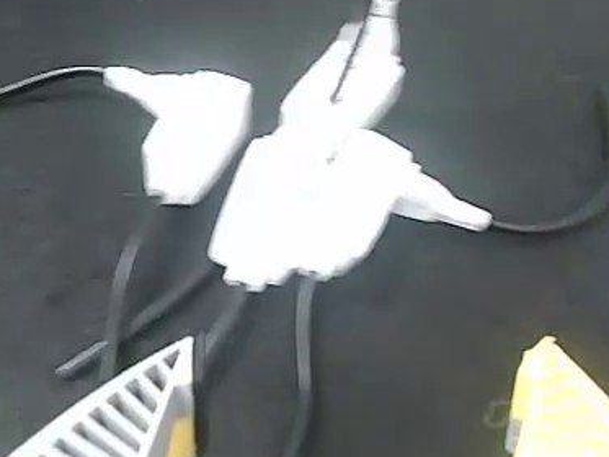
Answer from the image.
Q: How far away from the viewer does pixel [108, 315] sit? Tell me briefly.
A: The depth is 24.9 centimeters.
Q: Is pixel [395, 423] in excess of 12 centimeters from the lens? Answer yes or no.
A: yes
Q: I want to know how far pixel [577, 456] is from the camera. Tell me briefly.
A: Looks like 9.7 centimeters.
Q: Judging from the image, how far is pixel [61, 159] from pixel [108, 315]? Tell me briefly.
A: I get 7.3 centimeters.
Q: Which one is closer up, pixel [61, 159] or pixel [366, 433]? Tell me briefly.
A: It's pixel [366, 433].
